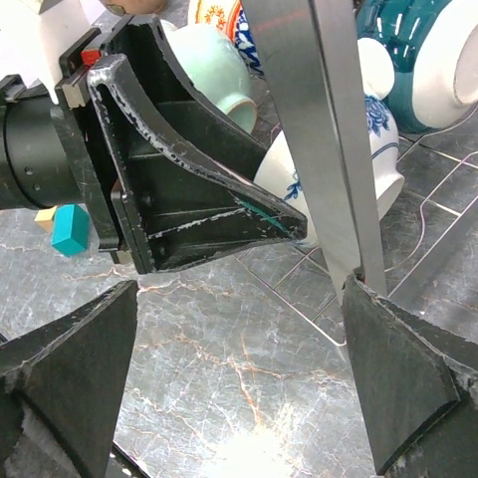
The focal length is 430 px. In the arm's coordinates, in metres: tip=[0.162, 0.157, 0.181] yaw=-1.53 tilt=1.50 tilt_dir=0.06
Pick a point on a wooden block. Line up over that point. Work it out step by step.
Wooden block: pixel (71, 216)
Spot straight below the gripper: (333, 407)
Gap right in the image: about -0.244 m
Gap up in the image: about 0.206 m
Image right, in the arm's axes = (cos(yaw), sin(yaw)) = (cos(-1.53), sin(-1.53)) = (0.041, -0.999)
Image up, in the arm's axes = (-sin(yaw), cos(yaw)) = (0.999, 0.041)
Move = gap right * image right + gap up * image up = -0.244 * (0.041, -0.999) + 0.206 * (0.999, 0.041) = (0.196, 0.252) m
Goal = tip + move = (0.162, 0.157) + (0.196, 0.252) = (0.358, 0.409) m
Length of the move = sqrt(0.196^2 + 0.252^2) = 0.319 m
Lined up before moving (within 0.02 m)? 0.319 >= 0.02, so no
